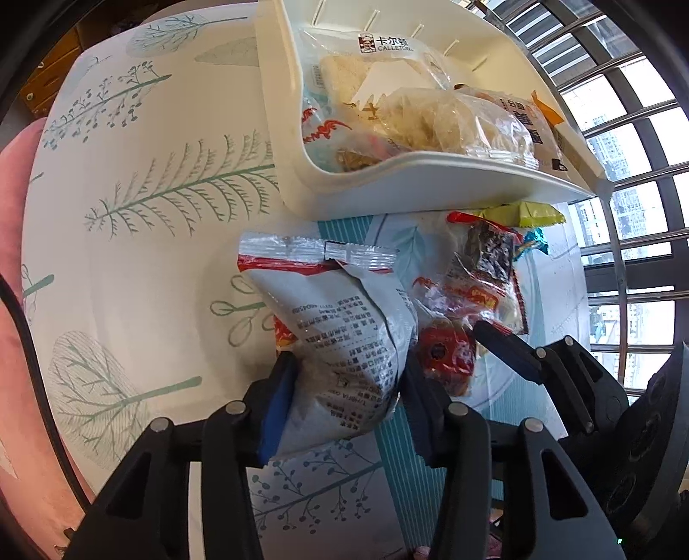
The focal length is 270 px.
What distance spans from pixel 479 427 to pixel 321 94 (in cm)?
20.3

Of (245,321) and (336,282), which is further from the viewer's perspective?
(245,321)

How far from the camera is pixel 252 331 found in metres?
0.14

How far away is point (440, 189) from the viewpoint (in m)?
0.12

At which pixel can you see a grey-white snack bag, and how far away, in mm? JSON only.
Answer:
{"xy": [340, 328], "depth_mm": 100}

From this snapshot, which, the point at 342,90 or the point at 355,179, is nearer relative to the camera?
the point at 355,179

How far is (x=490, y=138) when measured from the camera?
9.3 cm

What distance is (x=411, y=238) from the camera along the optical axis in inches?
6.93

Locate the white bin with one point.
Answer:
[388,190]

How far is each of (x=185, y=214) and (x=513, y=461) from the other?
0.18 m

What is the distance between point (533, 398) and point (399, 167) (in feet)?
0.96

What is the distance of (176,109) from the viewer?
4.85 inches

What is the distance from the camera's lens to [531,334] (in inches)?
8.84

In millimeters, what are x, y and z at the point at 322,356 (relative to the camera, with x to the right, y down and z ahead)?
(-8, 25, 100)

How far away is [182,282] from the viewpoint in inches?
4.89

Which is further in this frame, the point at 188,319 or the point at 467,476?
the point at 188,319

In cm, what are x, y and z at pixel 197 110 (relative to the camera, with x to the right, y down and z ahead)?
(-9.8, -12.2, 12.9)

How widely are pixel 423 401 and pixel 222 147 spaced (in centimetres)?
17.1

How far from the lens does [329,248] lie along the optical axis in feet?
0.40
